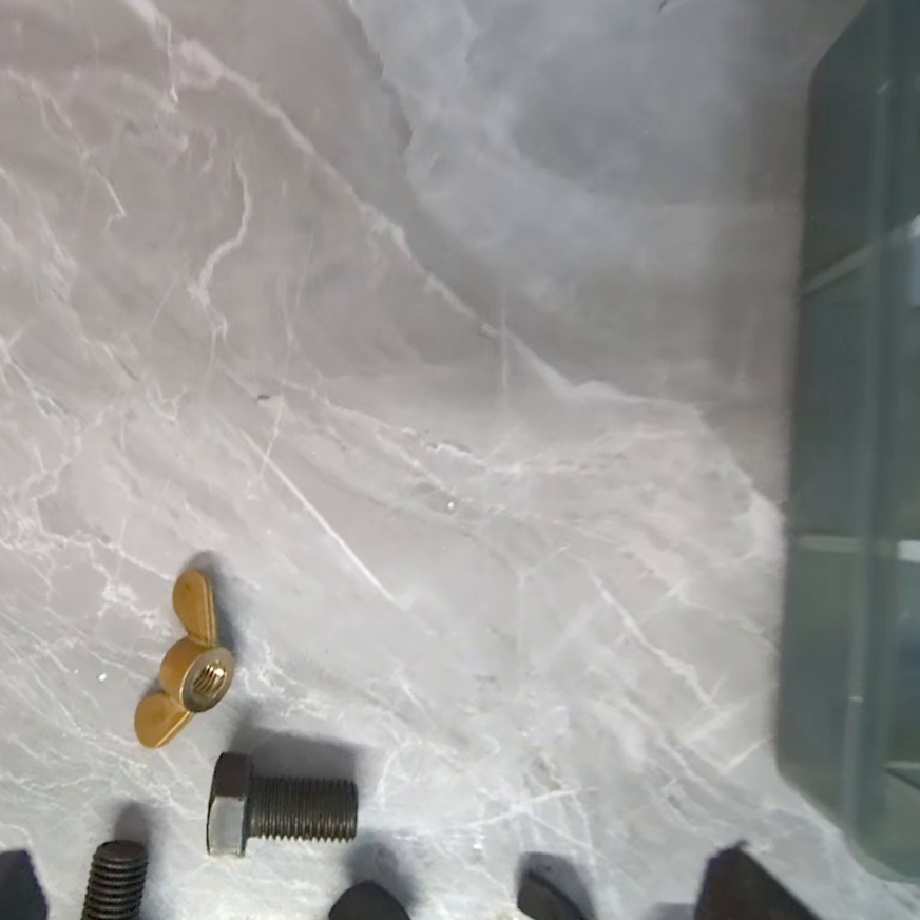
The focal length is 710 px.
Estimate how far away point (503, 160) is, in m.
0.210
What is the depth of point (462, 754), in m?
0.206
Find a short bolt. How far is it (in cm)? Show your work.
Pixel: (254, 806)
Edge pixels: (210, 802), (356, 811)
Span in the image = √((356 − 210)² + (811 − 802)²) = 146 px
True span ≈ 3.9 cm
Distance from the camera = focal length × true span ÷ span in the image = 710 × 3.9 ÷ 146 = 19.0 cm
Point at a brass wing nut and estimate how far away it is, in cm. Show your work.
Pixel: (197, 670)
Edge pixels: (170, 741), (214, 595)
Span in the image = √((214 − 170)² + (741 − 595)²) = 152 px
True span ≈ 4.1 cm
Distance from the camera = focal length × true span ÷ span in the image = 710 × 4.1 ÷ 152 = 19.2 cm
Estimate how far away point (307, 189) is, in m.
0.214
